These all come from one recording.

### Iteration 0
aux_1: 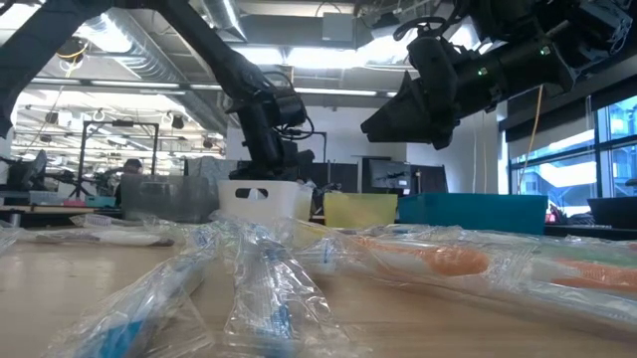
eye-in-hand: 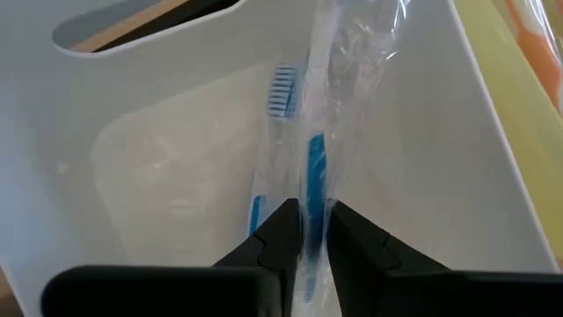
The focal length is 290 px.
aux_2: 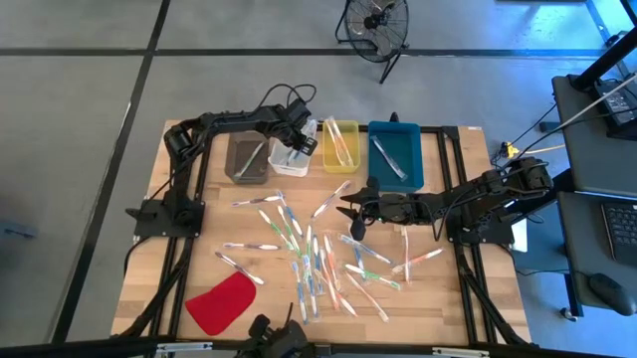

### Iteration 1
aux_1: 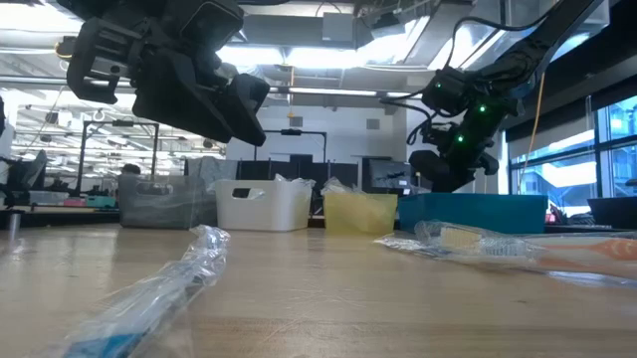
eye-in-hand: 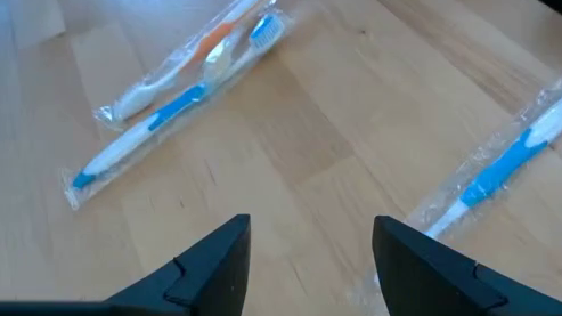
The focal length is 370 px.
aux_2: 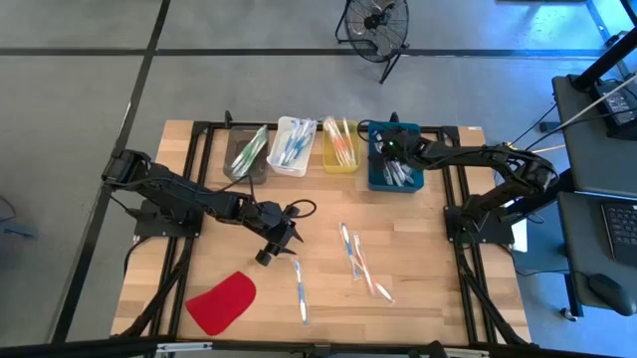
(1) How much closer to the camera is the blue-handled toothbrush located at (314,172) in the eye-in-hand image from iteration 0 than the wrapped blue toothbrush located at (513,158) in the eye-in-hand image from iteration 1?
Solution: 11.3 centimetres
